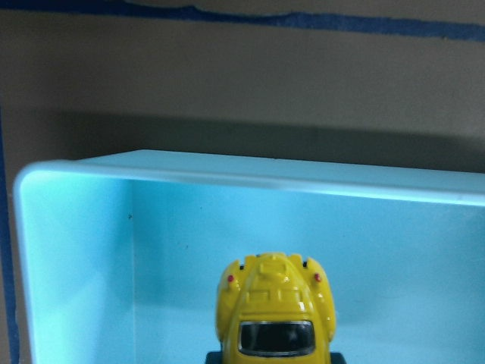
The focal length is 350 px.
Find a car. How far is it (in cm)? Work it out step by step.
Position in the image: (274, 307)
Endpoints: (216, 308), (334, 308)
Size in the image = 334 − 216 = 118 px
Real size ≈ 4.6 cm
Depth = focal length × real size ÷ size in the image = 350 × 4.6 ÷ 118 = 13.6 cm
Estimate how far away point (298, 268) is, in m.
0.143
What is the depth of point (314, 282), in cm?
14.0
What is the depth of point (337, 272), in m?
0.260
